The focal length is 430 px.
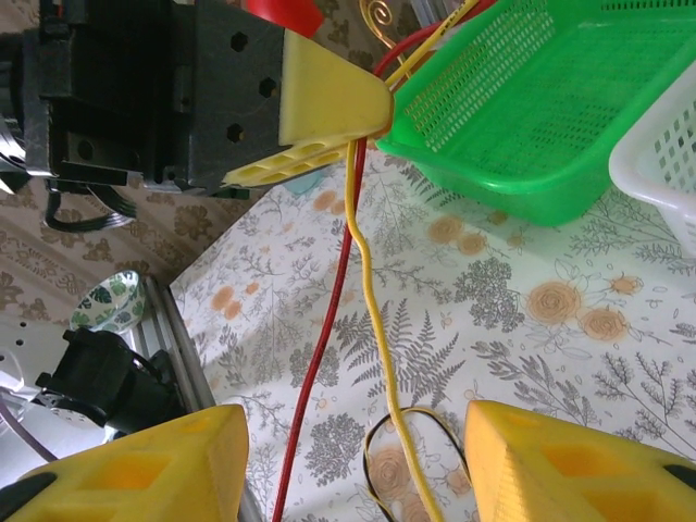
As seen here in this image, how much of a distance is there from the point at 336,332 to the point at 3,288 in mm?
555

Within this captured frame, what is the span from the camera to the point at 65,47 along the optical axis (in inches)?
4.60

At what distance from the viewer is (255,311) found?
547 millimetres

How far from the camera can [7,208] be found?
610 mm

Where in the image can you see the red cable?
(320, 348)

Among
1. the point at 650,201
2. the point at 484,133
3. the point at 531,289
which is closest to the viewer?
the point at 650,201

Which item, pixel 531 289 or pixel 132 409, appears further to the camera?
pixel 132 409

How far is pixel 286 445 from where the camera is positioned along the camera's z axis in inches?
15.80

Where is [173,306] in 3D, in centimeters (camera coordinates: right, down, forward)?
(-27.8, 7.1, 66.1)

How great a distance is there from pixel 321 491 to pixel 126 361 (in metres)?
0.25

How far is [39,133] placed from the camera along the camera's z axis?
0.12m

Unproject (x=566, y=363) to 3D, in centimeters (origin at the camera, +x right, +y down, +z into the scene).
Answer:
(16.3, 7.8, 31.9)

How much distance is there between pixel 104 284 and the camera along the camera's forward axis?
2.306 ft

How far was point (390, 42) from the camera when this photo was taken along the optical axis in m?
0.59

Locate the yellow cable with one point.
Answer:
(385,358)

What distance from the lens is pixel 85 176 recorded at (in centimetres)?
13.7

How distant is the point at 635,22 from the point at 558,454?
0.61 metres

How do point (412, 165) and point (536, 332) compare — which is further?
point (412, 165)

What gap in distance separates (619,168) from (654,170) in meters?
0.04
